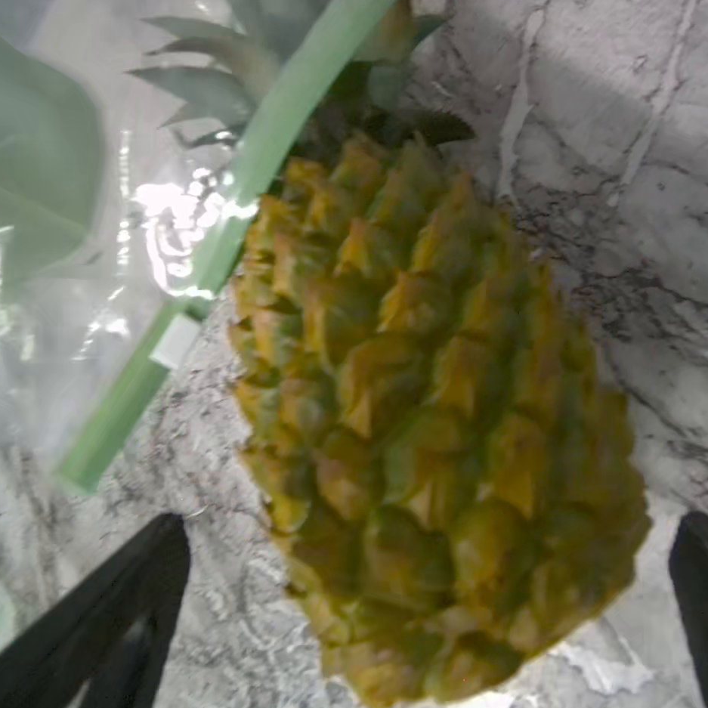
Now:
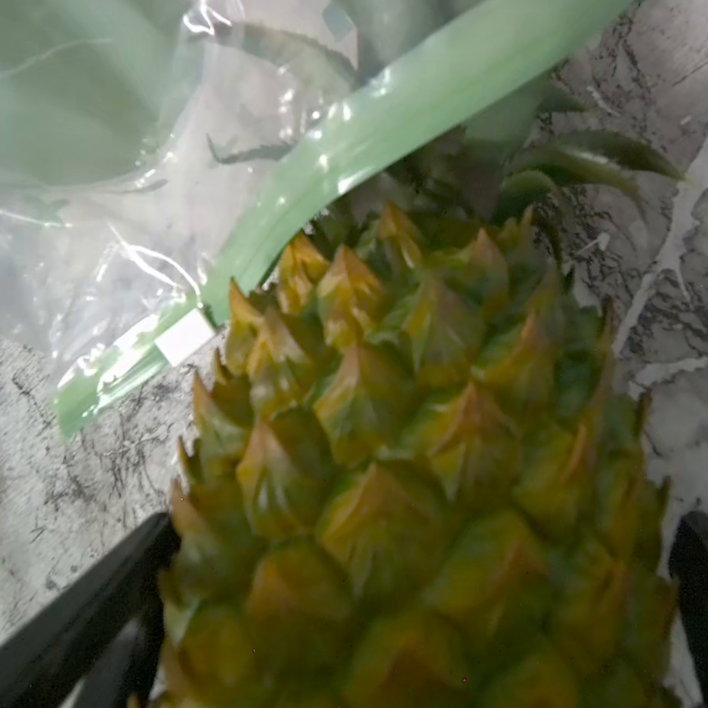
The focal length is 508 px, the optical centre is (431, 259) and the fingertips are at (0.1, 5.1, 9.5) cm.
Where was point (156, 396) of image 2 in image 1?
[174, 403]
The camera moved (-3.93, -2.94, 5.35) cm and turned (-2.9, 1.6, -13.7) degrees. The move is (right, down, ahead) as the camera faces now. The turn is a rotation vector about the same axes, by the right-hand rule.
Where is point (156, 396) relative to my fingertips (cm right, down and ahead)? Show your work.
Same point in image 1: (174, 403)
Lens distortion: small
With the camera's turn undone = (174, 403) rotated by (2.9, -1.6, 13.7) degrees = (135, 311)
Shift in y = 311 − 396 = -85 px
Pixels from centre = 311 − 259 = 52 px
Depth = (focal length × move down − pixels from centre × move ahead) / shift = (508 × (-2.94) − 52 × 5.35) / (-85) = (-1493.52 − 278.2) / (-85) = -1771.72 / (-85) = 20.8 cm
Right of the camera ≈ -11.3 cm
Down from the camera ≈ 5.2 cm
From the fingertips = (right, down, depth) − fingertips = (-11.3, 5.2, 20.8) − (0.1, 5.1, 9.5) = (-11.4, 0.1, 11.3) cm
Between the fingers? no
